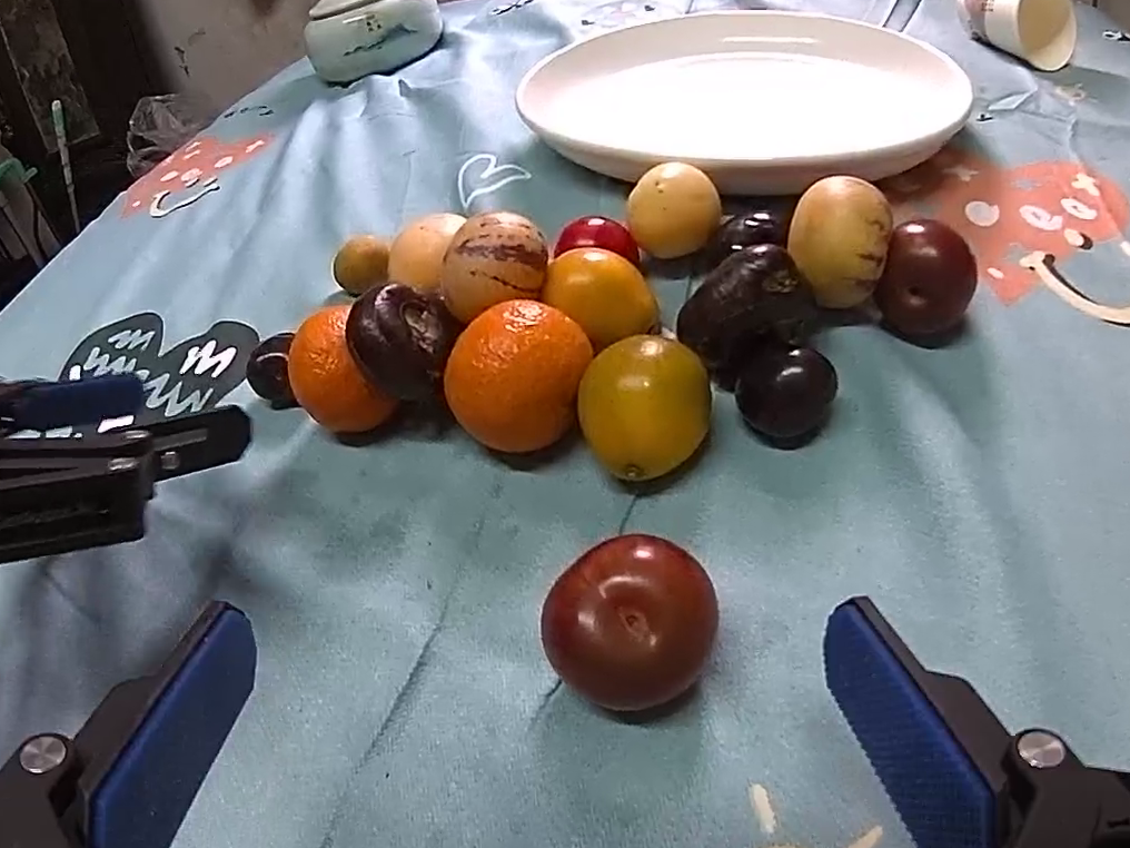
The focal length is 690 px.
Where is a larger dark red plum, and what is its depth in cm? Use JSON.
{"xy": [630, 621], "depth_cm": 13.6}
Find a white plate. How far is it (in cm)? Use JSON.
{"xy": [765, 99], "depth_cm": 35.8}
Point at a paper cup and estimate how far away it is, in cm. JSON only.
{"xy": [1026, 19], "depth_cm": 33.2}
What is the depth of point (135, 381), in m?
0.248
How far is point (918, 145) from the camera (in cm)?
24.4
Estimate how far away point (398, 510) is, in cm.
21.2
